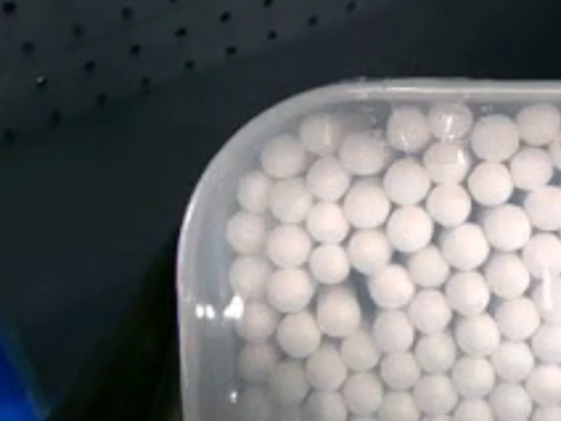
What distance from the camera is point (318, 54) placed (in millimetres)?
486

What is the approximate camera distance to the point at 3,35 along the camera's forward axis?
0.423 meters

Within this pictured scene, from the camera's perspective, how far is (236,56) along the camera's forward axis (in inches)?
19.16

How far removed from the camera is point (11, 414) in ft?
1.042

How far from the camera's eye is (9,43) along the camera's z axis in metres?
0.426

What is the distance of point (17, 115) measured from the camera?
0.458m

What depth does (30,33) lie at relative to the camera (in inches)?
16.81

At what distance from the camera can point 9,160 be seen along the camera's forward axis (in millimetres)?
459

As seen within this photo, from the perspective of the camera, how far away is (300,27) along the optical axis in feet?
1.601
